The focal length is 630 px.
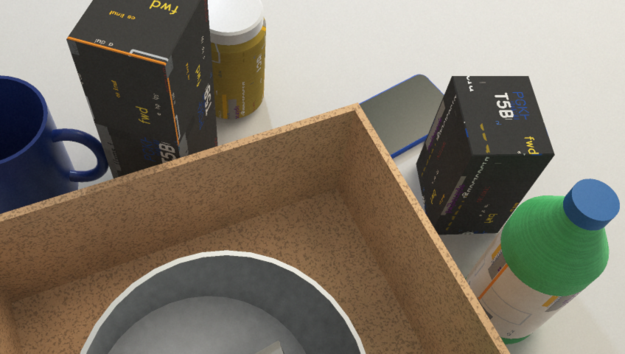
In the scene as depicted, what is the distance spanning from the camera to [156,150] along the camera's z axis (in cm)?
46.2

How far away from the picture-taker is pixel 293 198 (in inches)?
22.22

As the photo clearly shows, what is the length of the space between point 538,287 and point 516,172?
9.8cm

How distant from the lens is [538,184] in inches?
24.09

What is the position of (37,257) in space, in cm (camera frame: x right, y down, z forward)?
(-20.2, 5.9, 46.6)

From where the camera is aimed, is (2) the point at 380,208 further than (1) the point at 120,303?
Yes

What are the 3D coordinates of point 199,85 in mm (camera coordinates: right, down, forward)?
(-82, -67, 460)

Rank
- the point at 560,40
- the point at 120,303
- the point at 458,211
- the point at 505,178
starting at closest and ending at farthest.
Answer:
the point at 120,303, the point at 505,178, the point at 458,211, the point at 560,40

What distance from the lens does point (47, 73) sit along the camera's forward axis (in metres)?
0.632

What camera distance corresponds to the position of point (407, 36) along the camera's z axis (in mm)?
702

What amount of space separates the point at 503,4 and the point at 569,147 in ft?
0.674

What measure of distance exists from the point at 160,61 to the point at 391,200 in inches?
7.83

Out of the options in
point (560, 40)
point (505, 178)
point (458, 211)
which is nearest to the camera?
point (505, 178)

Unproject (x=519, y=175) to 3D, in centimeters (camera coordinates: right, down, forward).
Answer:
(16.1, -0.1, 49.2)

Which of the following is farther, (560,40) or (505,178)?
(560,40)

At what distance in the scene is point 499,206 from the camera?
533mm

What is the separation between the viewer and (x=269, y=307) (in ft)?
1.506

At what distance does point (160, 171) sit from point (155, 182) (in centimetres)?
1.3

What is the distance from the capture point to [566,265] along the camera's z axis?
1.348 feet

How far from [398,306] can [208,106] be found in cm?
22.7

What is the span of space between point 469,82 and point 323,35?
0.236 meters

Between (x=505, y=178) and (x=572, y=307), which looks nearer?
(x=505, y=178)

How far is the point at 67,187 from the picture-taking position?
538 mm
